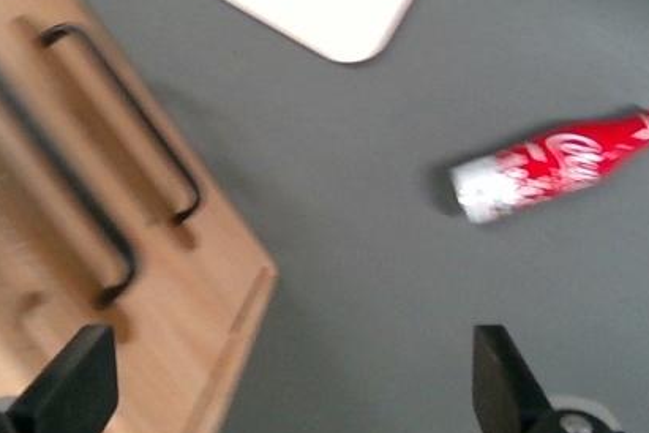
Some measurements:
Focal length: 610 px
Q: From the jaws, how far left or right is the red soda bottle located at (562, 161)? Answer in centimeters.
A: right: 20.9 cm
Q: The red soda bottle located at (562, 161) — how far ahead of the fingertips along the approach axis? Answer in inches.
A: roughly 14.2 in
